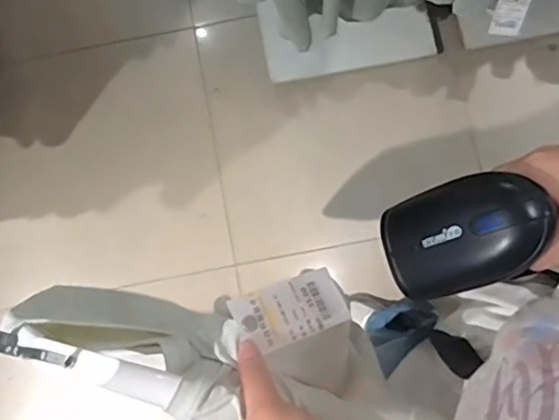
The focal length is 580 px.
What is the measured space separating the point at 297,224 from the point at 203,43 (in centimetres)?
50.6

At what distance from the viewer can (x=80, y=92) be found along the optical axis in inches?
55.71

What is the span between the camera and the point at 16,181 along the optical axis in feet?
4.545

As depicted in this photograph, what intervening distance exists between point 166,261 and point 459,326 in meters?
0.965

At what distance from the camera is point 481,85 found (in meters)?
1.446

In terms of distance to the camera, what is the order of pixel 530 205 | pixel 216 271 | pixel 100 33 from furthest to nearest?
pixel 100 33, pixel 216 271, pixel 530 205

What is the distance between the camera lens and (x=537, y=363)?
0.293 m

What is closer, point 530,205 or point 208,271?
point 530,205

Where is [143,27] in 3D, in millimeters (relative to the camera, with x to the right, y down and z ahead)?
(-360, -482, 1522)

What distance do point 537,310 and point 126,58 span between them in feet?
4.234

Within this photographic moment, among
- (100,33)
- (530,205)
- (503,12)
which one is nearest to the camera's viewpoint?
(530,205)

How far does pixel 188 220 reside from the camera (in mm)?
1360

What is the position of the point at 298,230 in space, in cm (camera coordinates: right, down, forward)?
(4.4, 4.8, 135.9)

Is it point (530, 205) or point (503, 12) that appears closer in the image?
point (530, 205)

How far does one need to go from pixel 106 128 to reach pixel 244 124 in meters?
0.338

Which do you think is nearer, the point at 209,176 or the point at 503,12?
the point at 503,12

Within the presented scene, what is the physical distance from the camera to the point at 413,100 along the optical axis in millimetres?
1429

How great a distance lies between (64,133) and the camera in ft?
4.616

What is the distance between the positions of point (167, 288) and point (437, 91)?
32.27 inches

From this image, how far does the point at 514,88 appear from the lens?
143.7 centimetres

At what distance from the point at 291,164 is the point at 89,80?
1.782ft

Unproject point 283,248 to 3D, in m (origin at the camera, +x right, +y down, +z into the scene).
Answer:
(0.010, 0.090, 1.345)

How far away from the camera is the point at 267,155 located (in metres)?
1.396
